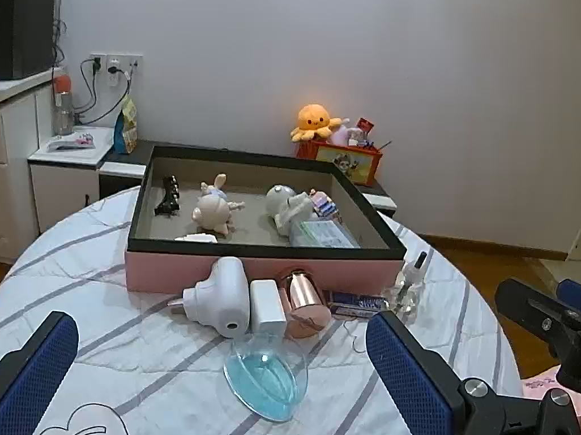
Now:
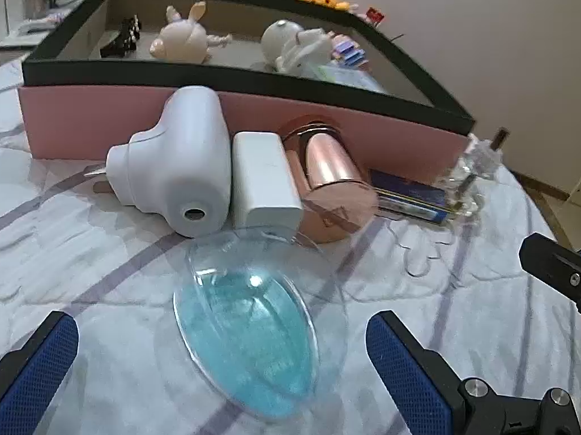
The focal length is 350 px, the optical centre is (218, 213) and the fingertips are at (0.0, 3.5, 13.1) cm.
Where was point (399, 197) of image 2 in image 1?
[352, 306]
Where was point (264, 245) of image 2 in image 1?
[268, 340]
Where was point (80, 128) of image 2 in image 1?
[162, 276]
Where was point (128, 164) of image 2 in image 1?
[196, 301]
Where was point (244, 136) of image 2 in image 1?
[256, 282]
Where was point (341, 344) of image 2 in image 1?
[311, 388]
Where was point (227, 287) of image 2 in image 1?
[250, 361]
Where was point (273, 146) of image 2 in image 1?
[272, 287]
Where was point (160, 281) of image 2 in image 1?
[215, 359]
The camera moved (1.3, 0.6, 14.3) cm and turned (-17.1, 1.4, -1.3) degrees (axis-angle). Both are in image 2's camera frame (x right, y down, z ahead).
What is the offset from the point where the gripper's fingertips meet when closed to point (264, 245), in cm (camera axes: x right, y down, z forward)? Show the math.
In image 1: (268, 340)
Lens distortion: too large to triangulate
Depth by eye ≈ 14.7 cm
Right of the camera = (x - centre x) · depth / focal length = (264 - 218) · 14.7 / 350 = 1.9 cm
Down from the camera = (y - centre y) · depth / focal length = (245 - 213) · 14.7 / 350 = 1.3 cm
Offset = (right, down, depth) - fingertips = (1.9, 1.3, 14.7) - (0.0, 3.5, 13.1) = (1.9, -2.2, 1.6) cm
Would the fingertips close on that exact spot? no
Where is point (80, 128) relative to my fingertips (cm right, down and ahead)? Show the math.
In image 1: (162, 276)
Lens distortion: too large to triangulate
Depth by eye ≈ 16.8 cm
Right of the camera ≈ -7.2 cm
Down from the camera ≈ -4.4 cm
Offset = (right, down, depth) - fingertips = (-7.2, -4.4, 16.8) - (0.0, 3.5, 13.1) = (-7.2, -7.9, 3.7) cm
Would the fingertips close on that exact spot? no
